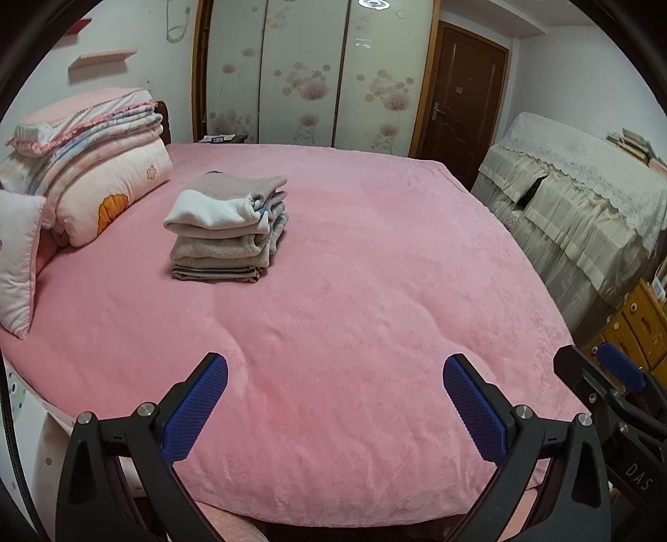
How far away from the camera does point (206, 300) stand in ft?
1.570

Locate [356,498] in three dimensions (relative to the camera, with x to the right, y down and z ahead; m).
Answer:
(0.032, 0.284, 0.250)

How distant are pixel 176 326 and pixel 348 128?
217.6 centimetres

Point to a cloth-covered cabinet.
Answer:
[583, 208]

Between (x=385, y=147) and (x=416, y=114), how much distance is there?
1.435 ft

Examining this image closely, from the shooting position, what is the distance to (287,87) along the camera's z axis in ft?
5.693

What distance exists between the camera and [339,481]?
26.4 centimetres

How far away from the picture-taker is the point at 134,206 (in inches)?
30.27

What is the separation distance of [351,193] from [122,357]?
0.886 meters

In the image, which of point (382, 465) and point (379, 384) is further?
point (379, 384)

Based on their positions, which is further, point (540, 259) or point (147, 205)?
point (540, 259)

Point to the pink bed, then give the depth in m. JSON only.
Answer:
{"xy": [354, 292], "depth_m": 0.529}

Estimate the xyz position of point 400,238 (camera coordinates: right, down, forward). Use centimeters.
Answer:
(19.5, -12.8, 70.1)

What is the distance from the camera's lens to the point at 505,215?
53.75 inches

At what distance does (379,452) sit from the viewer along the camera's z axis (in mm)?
296

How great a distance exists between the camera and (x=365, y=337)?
1.456ft

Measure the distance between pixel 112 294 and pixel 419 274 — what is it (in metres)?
0.748

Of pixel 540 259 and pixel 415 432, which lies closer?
pixel 415 432

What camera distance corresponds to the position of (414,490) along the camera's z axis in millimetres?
254
